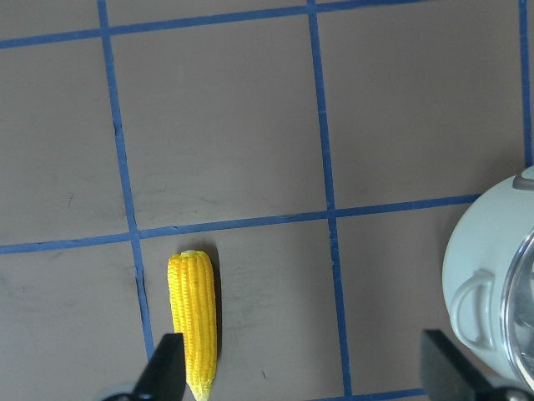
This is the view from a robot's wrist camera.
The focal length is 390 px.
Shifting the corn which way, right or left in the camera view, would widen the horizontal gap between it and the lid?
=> left
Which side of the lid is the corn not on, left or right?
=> right
